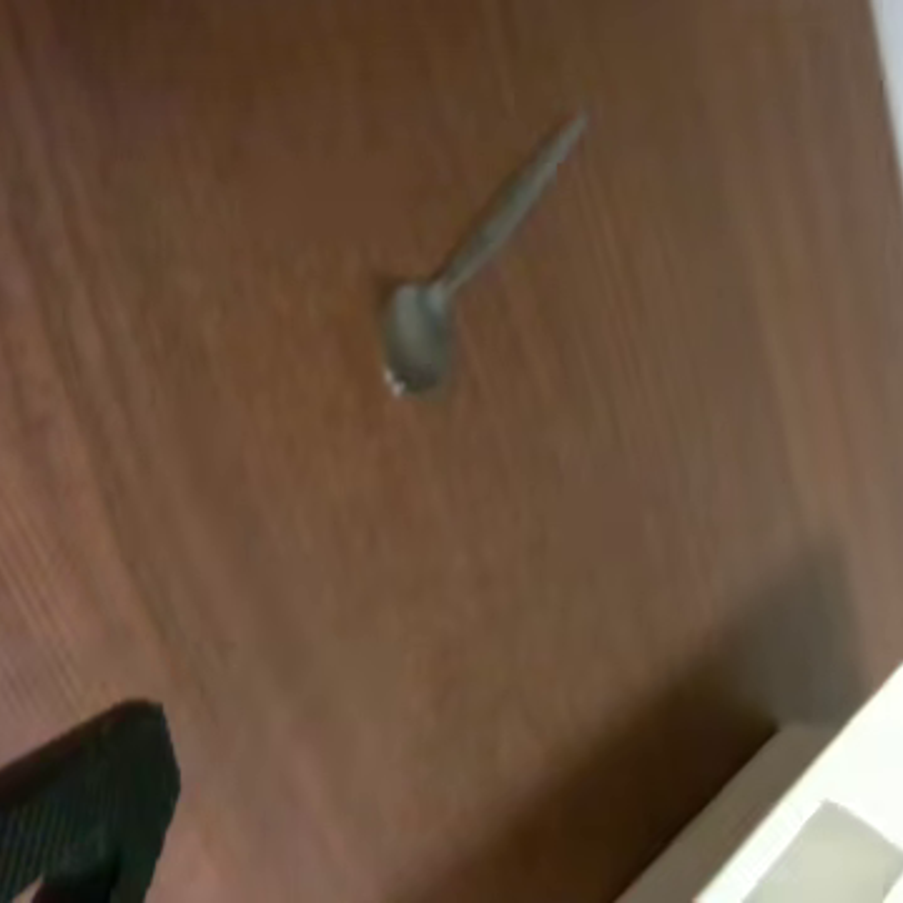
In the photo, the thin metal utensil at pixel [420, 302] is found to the left of the gripper.
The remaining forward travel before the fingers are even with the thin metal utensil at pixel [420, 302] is 174mm.
